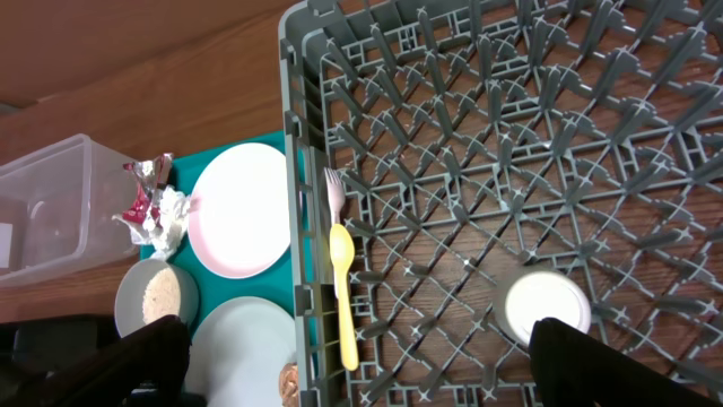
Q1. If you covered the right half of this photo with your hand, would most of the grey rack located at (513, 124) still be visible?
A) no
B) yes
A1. A

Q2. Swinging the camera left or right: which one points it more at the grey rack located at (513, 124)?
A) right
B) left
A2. A

